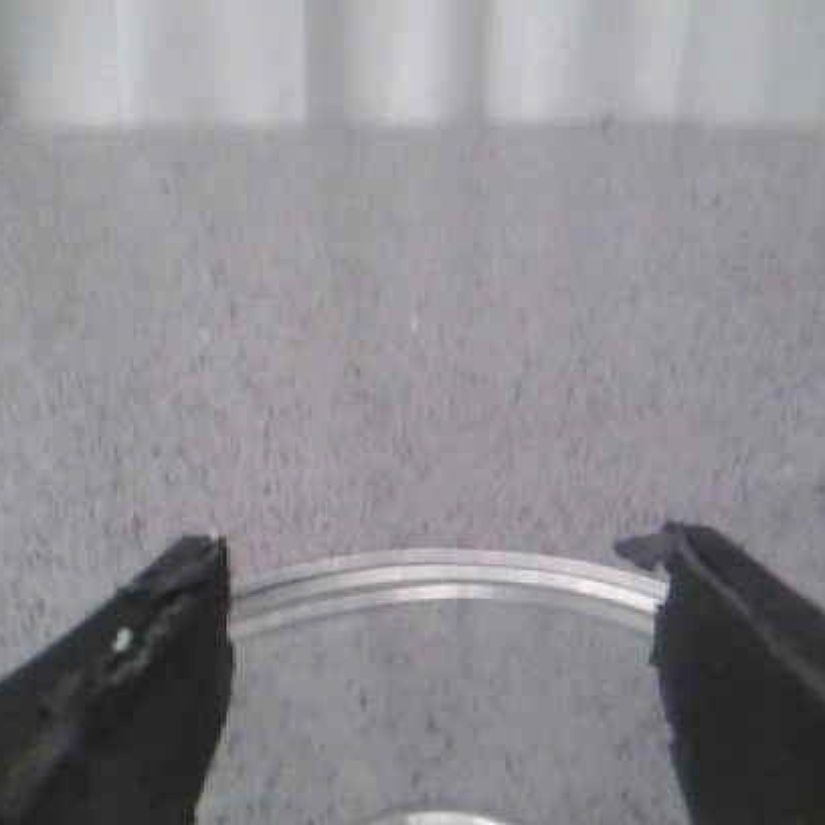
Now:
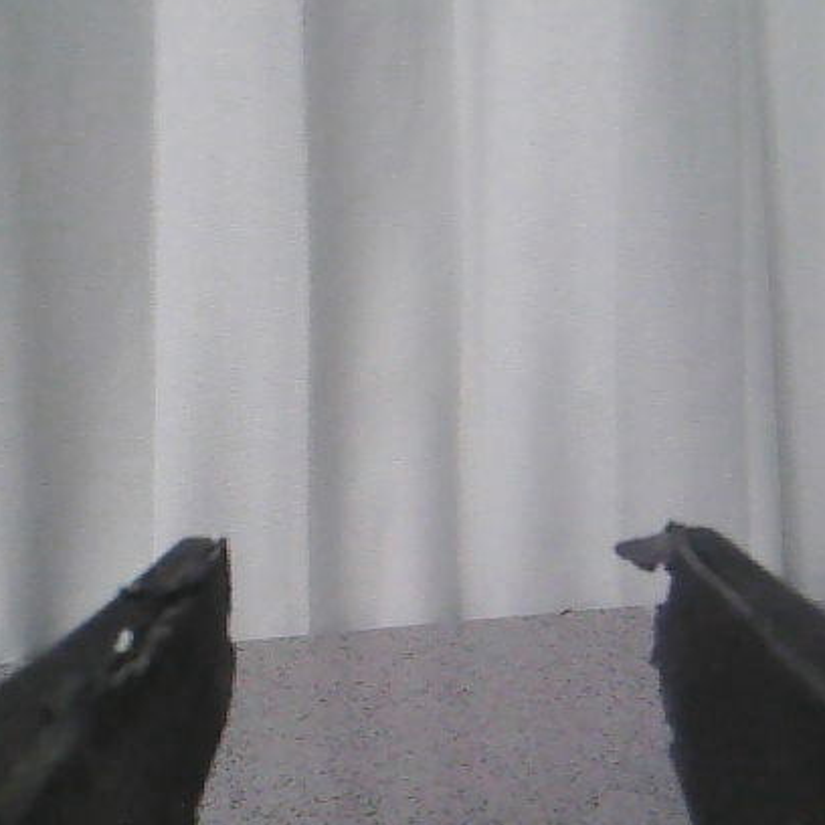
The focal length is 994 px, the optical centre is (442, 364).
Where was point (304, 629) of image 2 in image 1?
[301, 114]
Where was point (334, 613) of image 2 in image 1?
[337, 94]
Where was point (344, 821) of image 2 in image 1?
[344, 292]
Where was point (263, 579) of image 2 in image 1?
[251, 45]
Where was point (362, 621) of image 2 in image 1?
[370, 107]
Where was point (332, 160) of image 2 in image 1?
out of view
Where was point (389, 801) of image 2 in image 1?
[396, 277]
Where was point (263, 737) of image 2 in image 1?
[252, 210]
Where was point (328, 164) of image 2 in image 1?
out of view
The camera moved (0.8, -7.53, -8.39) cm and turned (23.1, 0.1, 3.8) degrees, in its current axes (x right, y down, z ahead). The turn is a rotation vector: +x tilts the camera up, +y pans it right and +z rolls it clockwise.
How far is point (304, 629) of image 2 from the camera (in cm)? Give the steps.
Same point in image 1: (301, 114)
Lens distortion: small
Corrected for the turn = (301, 114) rotated by (-23.1, -0.1, -3.8) degrees = (299, 531)
Disparity in y = 531 - 629 = -98 px
Pixels from centre = 531 - 364 = 167 px
Depth = (focal length · move down - pixels from centre · move ahead) / disparity = (994 · (-7.53) - 167 · (-8.39)) / (-98) = (-7484.82 - (-1401.13)) / (-98) = -6083.69 / (-98) = 62.1 cm
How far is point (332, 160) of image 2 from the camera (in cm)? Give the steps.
Same point in image 1: out of view, so can't triangulate
Estimated depth ≈ 58.5 cm
